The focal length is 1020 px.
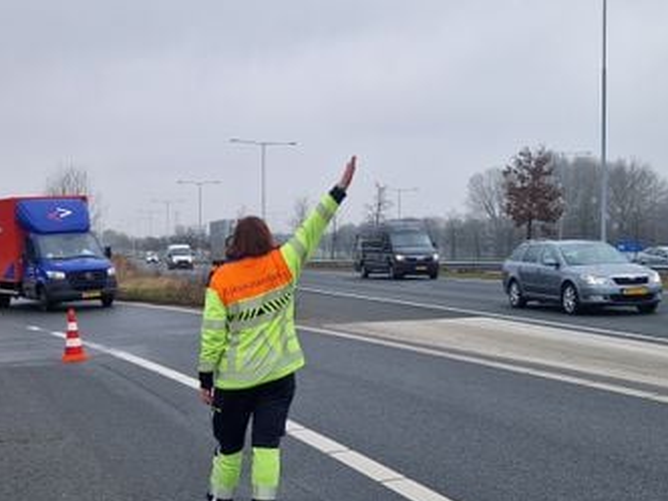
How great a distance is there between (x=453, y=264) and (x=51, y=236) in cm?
2556

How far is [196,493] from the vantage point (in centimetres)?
646

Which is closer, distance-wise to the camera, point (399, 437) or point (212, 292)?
point (212, 292)

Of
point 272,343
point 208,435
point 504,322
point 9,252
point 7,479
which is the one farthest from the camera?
point 9,252

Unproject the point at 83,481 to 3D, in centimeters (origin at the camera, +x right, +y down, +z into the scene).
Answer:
(-169, 157, 684)

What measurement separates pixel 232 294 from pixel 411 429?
337 centimetres

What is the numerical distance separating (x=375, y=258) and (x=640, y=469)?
3497 centimetres

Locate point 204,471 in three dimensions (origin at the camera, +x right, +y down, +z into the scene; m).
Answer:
(-0.91, 1.55, 7.08)

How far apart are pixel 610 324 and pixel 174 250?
194 feet

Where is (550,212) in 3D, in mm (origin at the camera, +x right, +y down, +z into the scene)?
(10094, -1762, 47344)

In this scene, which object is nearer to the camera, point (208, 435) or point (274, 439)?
point (274, 439)

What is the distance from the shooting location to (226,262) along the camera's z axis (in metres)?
5.71

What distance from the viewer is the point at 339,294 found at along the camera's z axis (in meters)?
28.9

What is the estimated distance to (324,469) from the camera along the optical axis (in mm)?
6964

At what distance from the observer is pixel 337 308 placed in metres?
23.2

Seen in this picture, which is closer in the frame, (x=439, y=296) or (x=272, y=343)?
(x=272, y=343)

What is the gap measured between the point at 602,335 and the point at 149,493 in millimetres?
11007

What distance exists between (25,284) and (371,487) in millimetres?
21340

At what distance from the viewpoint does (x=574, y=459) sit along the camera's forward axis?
7028mm

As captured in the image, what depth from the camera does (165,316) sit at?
74.2 feet

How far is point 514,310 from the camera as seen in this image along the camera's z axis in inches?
850

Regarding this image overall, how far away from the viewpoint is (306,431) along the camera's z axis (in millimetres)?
8364

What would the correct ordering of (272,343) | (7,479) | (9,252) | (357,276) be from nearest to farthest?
1. (272,343)
2. (7,479)
3. (9,252)
4. (357,276)
